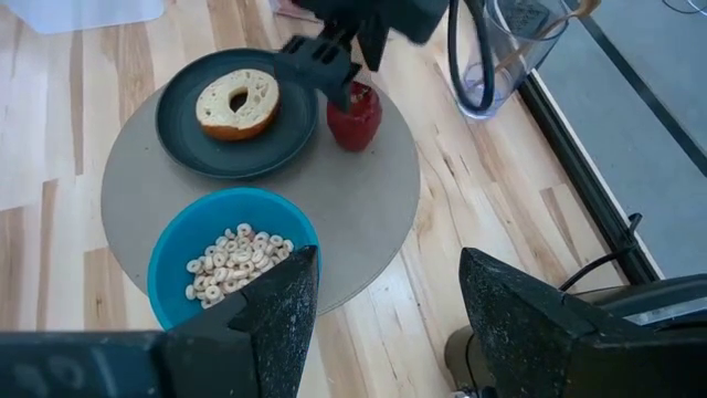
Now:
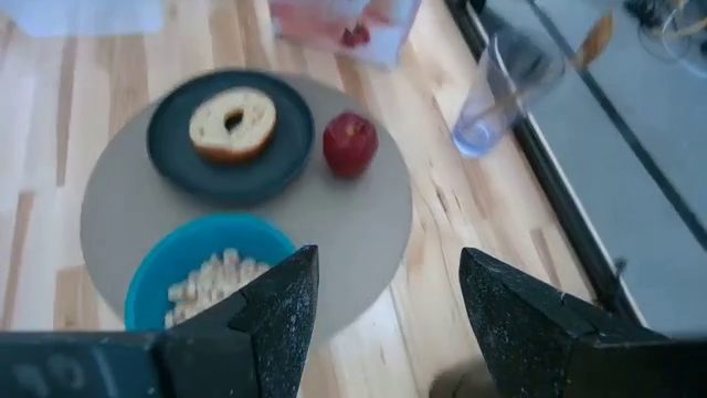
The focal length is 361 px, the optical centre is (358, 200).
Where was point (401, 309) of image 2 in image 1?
[413, 272]
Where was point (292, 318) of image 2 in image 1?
on the gripper
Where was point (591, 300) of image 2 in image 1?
[605, 255]
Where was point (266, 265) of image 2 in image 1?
[279, 240]
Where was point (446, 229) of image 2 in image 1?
[455, 194]
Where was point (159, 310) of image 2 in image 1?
[179, 285]
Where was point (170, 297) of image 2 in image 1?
[189, 270]
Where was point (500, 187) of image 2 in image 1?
[508, 149]
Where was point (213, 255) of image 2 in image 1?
[227, 230]
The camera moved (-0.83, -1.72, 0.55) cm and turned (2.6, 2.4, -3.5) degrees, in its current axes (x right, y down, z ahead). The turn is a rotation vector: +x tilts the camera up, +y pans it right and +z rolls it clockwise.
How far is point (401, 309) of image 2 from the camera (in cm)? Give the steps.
Same point in image 1: (413, 272)
Lens distortion: small
With the camera's turn undone = (413, 272) rotated by (-2.6, -2.4, 3.5) degrees = (393, 292)
Shift in y = 292 - 309 = -17 px
Pixels from centre = 292 - 200 = 92 px
Depth = (focal length * move down - pixels from centre * move ahead) / shift = (361 * (-1.72) - 92 * 0.55) / (-17) = (-620.92 - 50.6) / (-17) = -671.52 / (-17) = 39.5 cm
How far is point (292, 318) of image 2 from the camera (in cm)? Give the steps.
Same point in image 1: it moves with the camera, so can't triangulate
Estimated depth ≈ 8.0 cm
